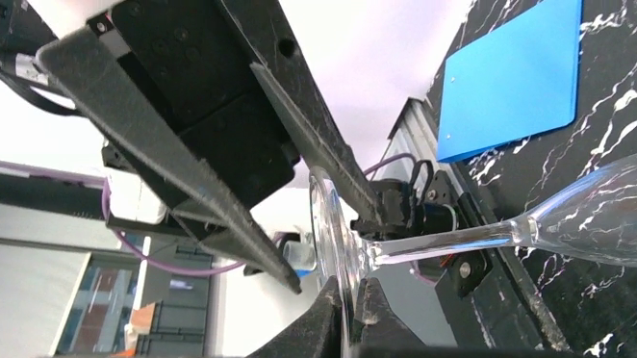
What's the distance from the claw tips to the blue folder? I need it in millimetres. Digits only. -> 449
